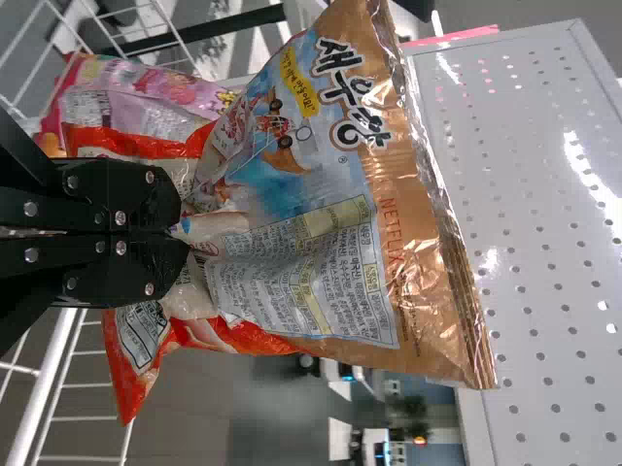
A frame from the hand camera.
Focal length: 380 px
In camera coordinates, the surface at (601,340) has a depth of 0.254 meters.
In camera coordinates, the surface at (569,129) has a depth of 0.340 meters.
In camera coordinates, the surface at (86,78) has a depth of 0.370 meters.
In camera coordinates, the surface at (107,62) has a depth of 0.392 meters.
In camera coordinates, the surface at (544,305) has a depth of 0.272 meters.
In camera coordinates, the surface at (474,161) has a depth of 0.343 meters.
